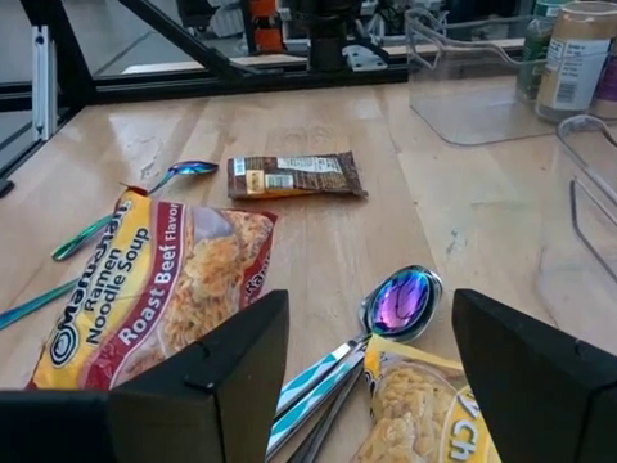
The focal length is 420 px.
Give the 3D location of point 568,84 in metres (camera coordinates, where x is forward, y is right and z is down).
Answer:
(0.416, 0.271, -0.153)

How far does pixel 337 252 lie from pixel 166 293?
13.4 cm

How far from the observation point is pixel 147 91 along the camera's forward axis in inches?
24.02

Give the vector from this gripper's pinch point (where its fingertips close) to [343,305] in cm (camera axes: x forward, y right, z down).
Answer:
(16.6, 0.8, 3.0)

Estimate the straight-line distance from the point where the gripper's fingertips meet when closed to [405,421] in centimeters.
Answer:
7.9

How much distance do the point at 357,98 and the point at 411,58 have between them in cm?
9.6

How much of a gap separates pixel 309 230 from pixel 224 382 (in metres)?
0.281

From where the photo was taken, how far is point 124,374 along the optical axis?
21.5 centimetres

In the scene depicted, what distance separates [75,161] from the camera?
0.480m

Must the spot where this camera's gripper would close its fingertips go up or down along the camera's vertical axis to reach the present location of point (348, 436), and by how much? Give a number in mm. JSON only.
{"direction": "down", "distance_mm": 84}

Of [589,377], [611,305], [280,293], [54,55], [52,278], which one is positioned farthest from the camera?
[54,55]

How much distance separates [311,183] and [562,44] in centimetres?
29.5

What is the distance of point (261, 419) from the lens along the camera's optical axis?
80 mm

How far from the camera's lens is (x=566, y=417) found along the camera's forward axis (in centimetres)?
6.1

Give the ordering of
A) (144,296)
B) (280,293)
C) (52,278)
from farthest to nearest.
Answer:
(52,278)
(144,296)
(280,293)

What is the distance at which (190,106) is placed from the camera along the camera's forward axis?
587mm

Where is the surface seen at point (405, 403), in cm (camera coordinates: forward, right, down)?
(16.8, 4.0, 7.0)

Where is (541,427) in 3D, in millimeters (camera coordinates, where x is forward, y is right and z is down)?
(67, 39, 33)

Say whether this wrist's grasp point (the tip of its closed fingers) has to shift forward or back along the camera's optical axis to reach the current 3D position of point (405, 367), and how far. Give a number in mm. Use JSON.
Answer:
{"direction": "forward", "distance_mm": 79}

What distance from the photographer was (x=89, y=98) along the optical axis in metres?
0.615

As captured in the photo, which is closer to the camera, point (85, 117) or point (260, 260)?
point (260, 260)

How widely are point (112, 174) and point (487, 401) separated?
1.467 feet

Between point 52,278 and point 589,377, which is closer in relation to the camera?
point 589,377

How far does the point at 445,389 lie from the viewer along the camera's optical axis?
169mm

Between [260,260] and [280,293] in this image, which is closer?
[280,293]

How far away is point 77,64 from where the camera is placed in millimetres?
588

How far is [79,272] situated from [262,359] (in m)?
0.299
